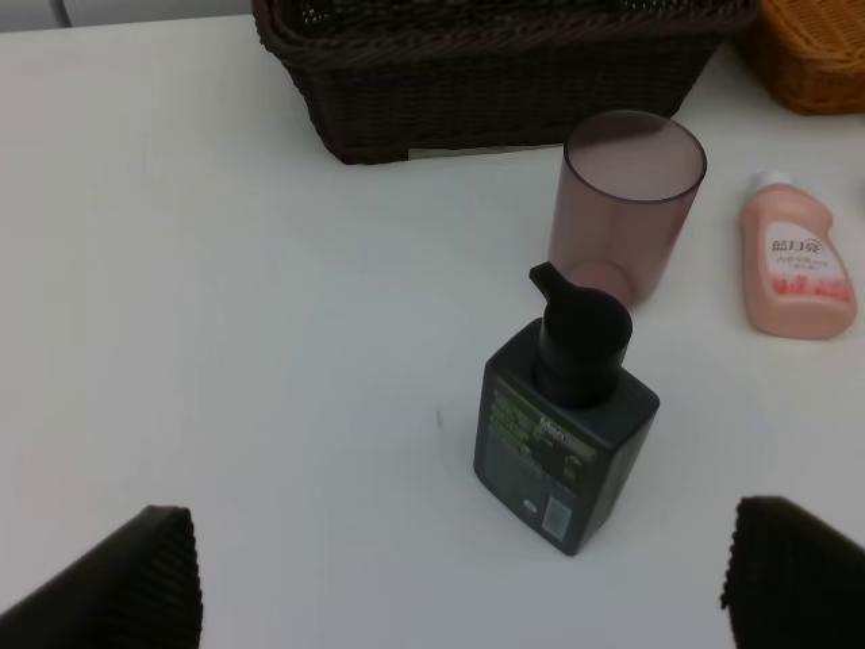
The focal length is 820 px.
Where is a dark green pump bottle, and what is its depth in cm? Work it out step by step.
Position in the image: (565, 418)
Endpoints: (483, 372), (640, 447)
Span in pixels = √((640 - 483)² + (447 - 372)²) = 174 px
Physical span ≈ 6.9 cm
Distance from the camera = focal length × physical span / span in pixels = 820 × 6.9 / 174 = 32.5 cm
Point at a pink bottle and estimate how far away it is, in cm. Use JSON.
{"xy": [800, 296], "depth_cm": 45.9}
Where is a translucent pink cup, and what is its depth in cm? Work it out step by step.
Position in the image: (635, 165)
Endpoints: (561, 175), (680, 227)
Span in pixels = √((680 - 561)² + (227 - 175)²) = 130 px
Physical span ≈ 6.8 cm
Distance from the camera = focal length × physical span / span in pixels = 820 × 6.8 / 130 = 42.9 cm
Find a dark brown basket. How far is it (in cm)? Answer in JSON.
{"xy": [395, 75], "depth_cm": 49.4}
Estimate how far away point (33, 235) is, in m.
0.523
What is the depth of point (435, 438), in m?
0.439
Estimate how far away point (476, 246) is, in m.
0.528
